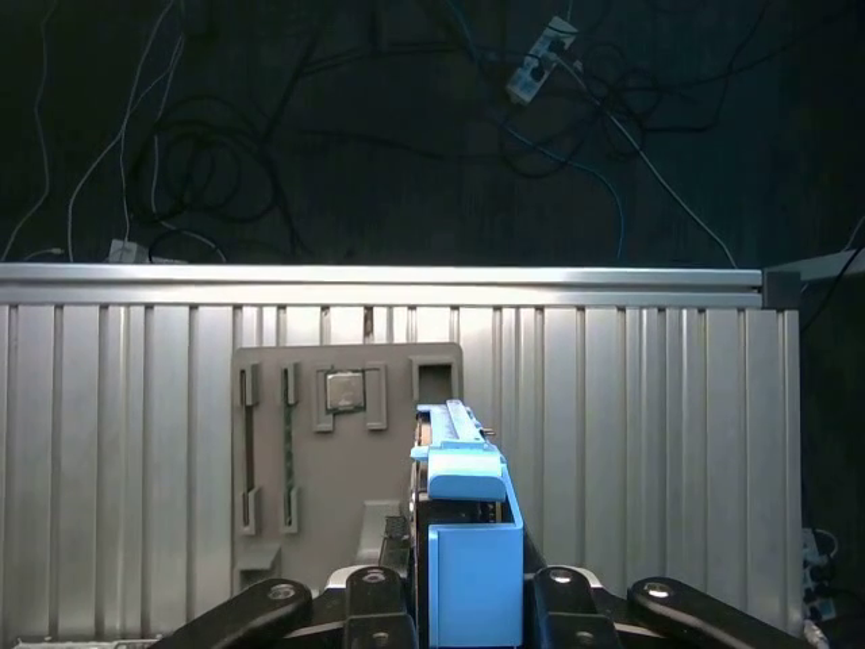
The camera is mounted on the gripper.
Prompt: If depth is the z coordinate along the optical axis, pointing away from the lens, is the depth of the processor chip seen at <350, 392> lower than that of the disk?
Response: no

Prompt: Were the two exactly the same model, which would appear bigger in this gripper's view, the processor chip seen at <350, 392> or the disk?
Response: the disk

